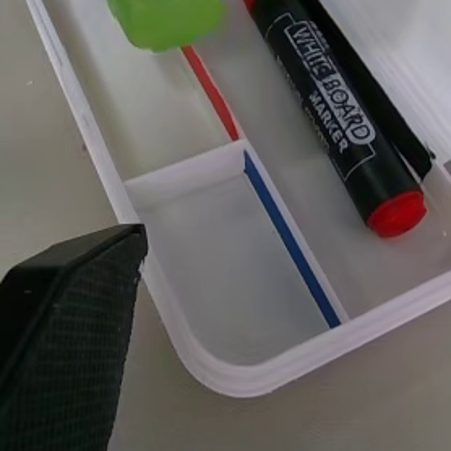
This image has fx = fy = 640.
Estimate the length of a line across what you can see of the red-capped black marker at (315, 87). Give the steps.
Real size ≈ 1.4 cm
Endpoints: (298, 98), (341, 72)
Size in the image = √((341 − 298)² + (98 − 72)²) = 50 px
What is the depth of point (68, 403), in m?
0.072
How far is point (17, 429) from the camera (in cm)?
6.1
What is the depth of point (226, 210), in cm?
16.9
